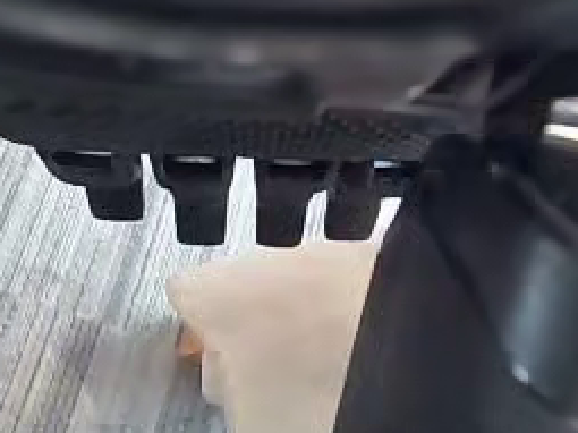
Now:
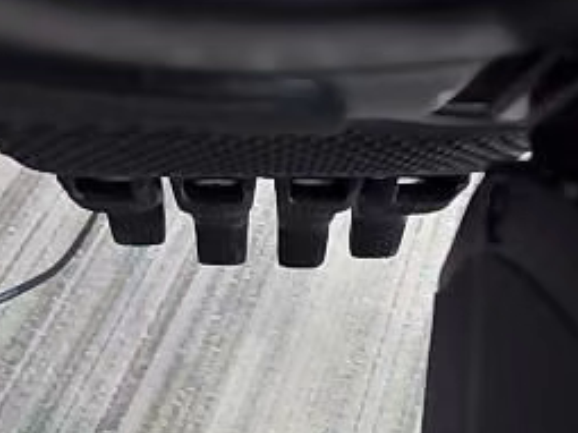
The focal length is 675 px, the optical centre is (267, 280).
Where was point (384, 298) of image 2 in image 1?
out of view
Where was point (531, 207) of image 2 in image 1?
on the gripper
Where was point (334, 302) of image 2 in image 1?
out of view
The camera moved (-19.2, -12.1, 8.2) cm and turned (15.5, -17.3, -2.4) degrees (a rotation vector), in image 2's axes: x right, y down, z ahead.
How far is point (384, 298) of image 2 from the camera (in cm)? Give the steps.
In image 1: out of view, so can't triangulate
Estimated depth ~ 64.7 cm
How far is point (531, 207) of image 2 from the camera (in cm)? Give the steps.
In image 1: it moves with the camera, so can't triangulate
Estimated depth ~ 5.5 cm
